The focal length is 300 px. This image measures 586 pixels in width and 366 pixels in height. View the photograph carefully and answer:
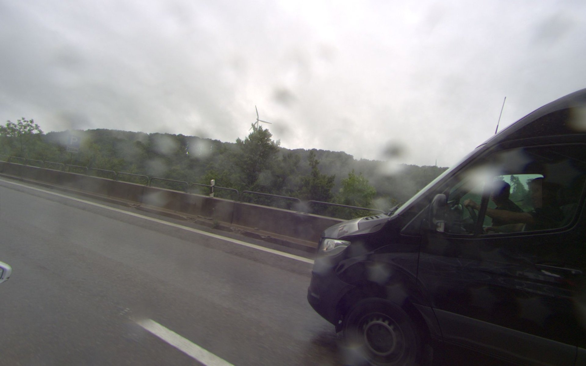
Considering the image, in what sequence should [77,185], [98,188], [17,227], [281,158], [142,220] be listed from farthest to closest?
[281,158], [77,185], [98,188], [142,220], [17,227]

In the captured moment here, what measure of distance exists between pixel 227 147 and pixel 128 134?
6071 mm

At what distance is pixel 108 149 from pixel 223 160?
758 cm

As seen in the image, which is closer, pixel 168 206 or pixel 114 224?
pixel 114 224

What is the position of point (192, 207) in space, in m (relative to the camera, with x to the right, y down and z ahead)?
(-3.69, 0.56, 10.92)

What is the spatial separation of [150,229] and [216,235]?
5.62ft

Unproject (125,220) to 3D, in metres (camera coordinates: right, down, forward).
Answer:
(-5.00, 0.82, 8.92)

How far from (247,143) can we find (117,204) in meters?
11.5

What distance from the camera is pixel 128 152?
18.0 meters

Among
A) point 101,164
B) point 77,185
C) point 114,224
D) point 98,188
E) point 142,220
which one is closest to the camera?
point 114,224

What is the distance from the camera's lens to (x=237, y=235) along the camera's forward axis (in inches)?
332

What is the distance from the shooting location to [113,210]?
10.3 meters

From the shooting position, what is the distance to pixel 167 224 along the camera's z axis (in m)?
8.90

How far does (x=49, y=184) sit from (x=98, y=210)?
8.82 meters

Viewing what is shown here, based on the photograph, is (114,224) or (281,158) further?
(281,158)

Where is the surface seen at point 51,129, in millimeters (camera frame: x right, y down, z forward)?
(-12396, -3029, 15382)

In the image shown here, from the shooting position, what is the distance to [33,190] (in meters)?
15.6

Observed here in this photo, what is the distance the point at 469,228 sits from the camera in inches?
90.7

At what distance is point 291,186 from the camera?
19808mm

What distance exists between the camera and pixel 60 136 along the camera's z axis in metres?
15.6

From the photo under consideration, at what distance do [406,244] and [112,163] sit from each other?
1162 inches

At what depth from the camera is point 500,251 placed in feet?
7.32
